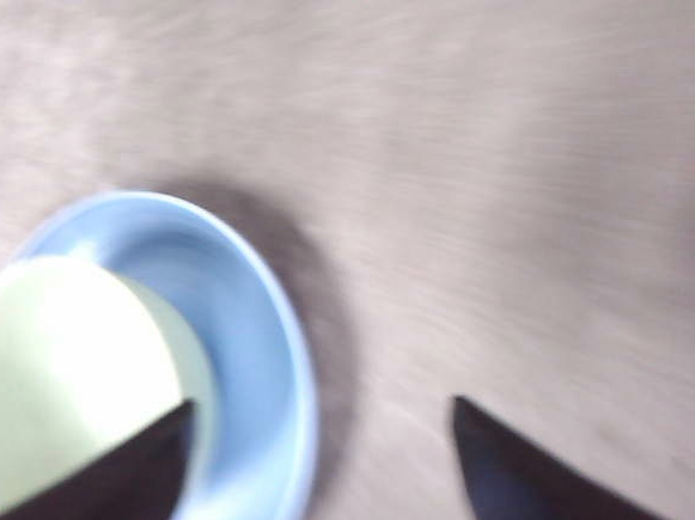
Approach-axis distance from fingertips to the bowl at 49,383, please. 12.4 cm
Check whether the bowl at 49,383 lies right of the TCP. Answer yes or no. no
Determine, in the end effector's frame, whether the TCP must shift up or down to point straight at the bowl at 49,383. down
